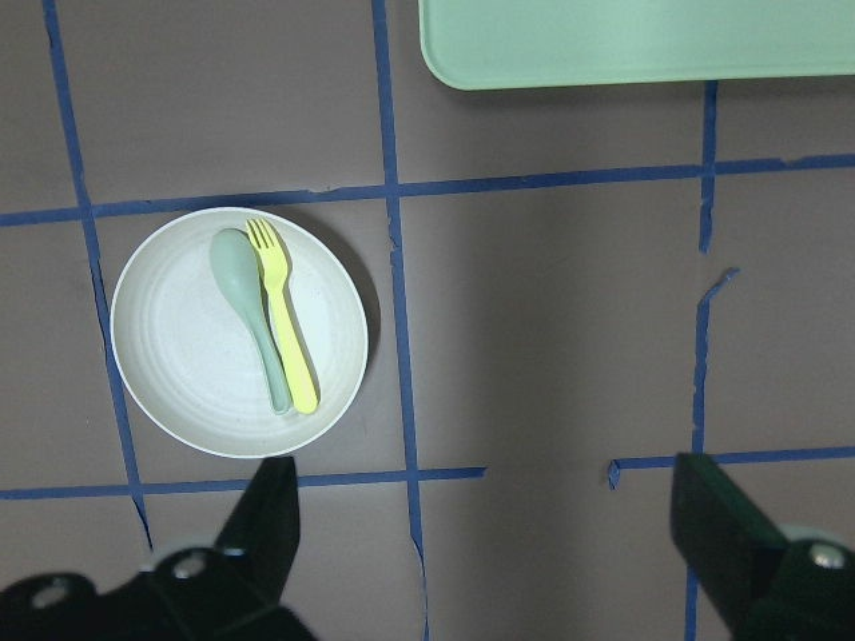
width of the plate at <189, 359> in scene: 0.198 m
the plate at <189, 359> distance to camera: 0.512 m
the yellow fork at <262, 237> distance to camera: 0.474 m
